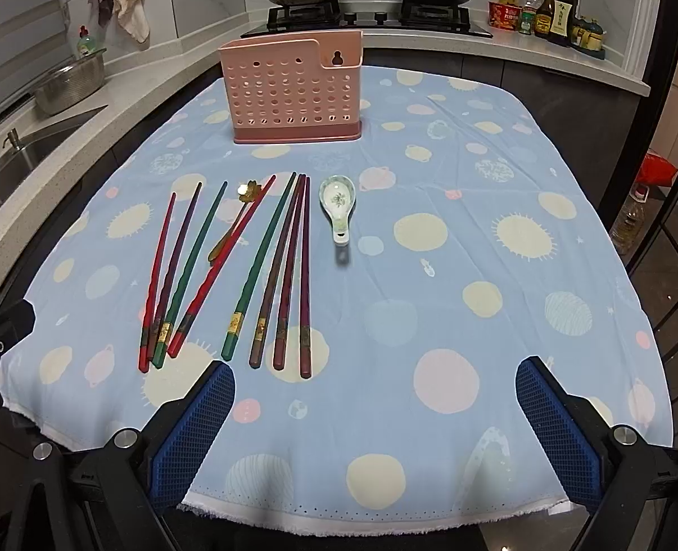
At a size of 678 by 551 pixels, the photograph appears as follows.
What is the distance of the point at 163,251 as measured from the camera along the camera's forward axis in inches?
12.78

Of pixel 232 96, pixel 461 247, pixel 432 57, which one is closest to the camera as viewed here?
pixel 461 247

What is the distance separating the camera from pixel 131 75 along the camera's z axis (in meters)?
0.74

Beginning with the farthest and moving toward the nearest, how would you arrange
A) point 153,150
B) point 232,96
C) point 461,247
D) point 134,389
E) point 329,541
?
point 153,150, point 232,96, point 461,247, point 134,389, point 329,541

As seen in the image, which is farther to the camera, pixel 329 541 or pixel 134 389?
pixel 134 389

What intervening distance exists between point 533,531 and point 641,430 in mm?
120

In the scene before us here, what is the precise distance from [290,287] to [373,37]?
30.79 inches

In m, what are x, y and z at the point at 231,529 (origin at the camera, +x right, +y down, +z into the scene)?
(-0.069, 0.151, 0.161)

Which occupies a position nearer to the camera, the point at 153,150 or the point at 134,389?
the point at 134,389

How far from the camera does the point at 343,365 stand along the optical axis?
9.24 inches

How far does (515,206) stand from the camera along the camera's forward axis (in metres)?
0.34

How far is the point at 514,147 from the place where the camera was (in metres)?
0.43

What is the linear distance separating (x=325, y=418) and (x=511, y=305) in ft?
0.56

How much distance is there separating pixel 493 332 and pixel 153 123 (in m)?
0.70

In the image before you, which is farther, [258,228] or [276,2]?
[276,2]

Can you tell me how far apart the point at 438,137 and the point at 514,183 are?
0.431ft

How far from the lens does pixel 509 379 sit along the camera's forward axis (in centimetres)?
21.5

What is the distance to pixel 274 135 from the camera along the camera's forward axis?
0.45m

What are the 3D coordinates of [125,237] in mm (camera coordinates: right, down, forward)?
(-248, -41, 345)

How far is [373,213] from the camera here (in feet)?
1.11

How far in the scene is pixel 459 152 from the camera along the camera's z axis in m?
0.41

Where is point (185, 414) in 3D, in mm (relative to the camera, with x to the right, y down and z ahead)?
(-42, 37, 83)

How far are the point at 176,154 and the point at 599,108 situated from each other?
1130mm
